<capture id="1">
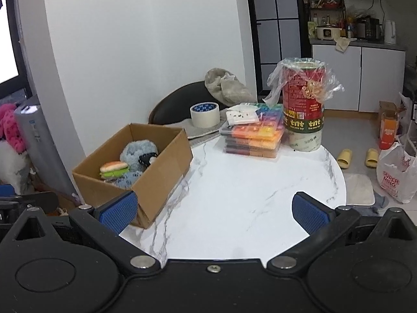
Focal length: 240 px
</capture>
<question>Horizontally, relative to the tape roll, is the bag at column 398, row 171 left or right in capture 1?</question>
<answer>right</answer>
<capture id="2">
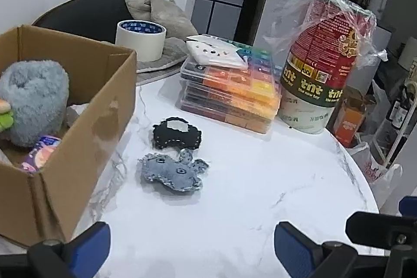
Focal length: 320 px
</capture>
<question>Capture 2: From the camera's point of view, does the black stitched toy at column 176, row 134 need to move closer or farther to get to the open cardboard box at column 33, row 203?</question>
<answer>closer</answer>
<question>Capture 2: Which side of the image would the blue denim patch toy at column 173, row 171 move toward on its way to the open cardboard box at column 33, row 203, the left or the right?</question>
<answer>left</answer>
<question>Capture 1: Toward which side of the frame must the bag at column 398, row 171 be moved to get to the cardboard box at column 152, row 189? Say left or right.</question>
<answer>left</answer>
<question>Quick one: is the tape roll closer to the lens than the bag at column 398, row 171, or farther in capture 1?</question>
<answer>closer</answer>
